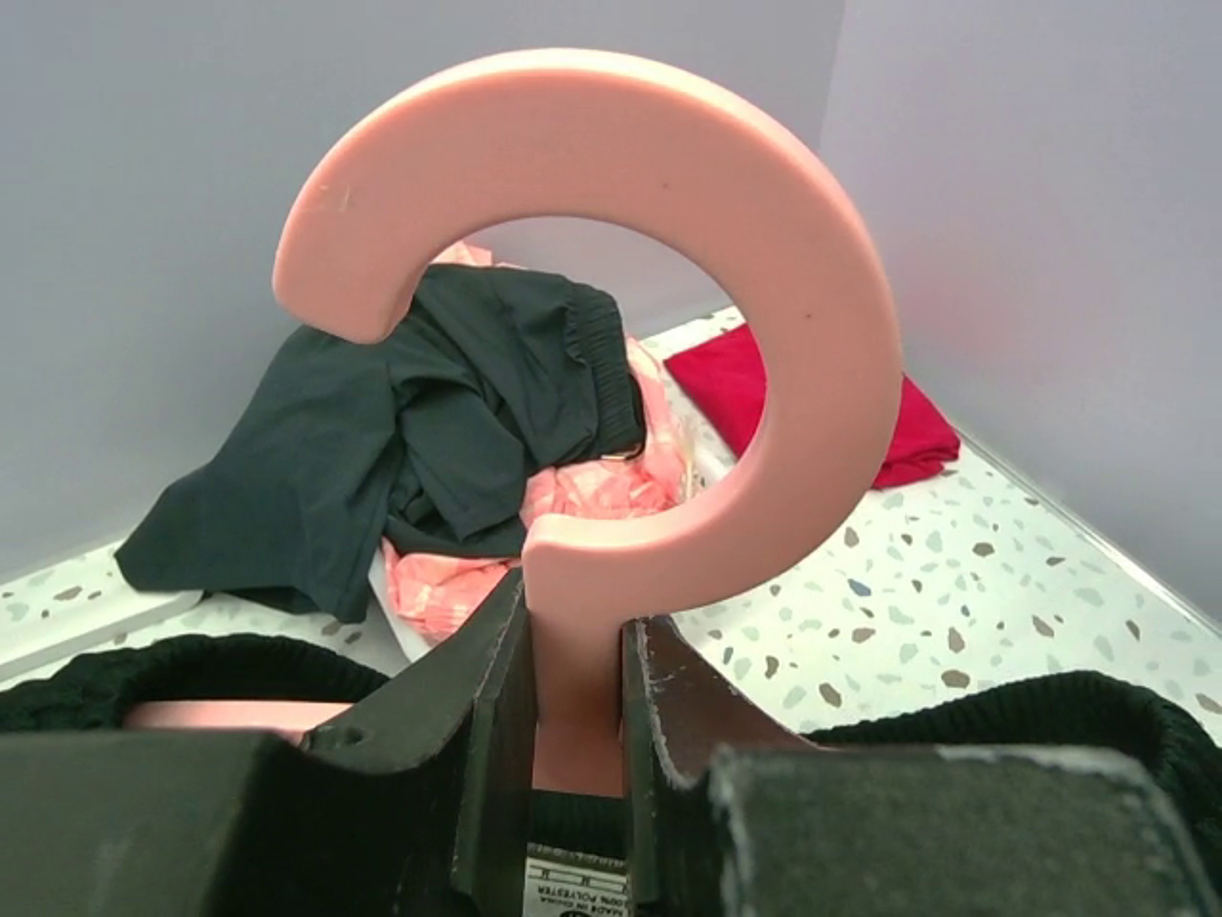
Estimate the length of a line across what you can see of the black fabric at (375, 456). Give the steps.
Physical size ≈ 44.4 cm
Opposite edges: (125, 575), (623, 340)
Apparent size = sqrt((623 - 125)^2 + (575 - 340)^2) = 551 px
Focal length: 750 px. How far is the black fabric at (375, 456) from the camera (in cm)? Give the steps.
Depth = focal length * physical size / apparent size = 750 * 44.4 / 551 = 60.4 cm
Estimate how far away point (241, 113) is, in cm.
52.8
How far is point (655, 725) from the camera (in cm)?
7.5
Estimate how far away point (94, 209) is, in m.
0.518
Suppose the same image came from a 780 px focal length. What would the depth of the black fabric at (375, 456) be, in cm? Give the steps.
Depth = focal length * physical size / apparent size = 780 * 44.4 / 551 = 62.9 cm
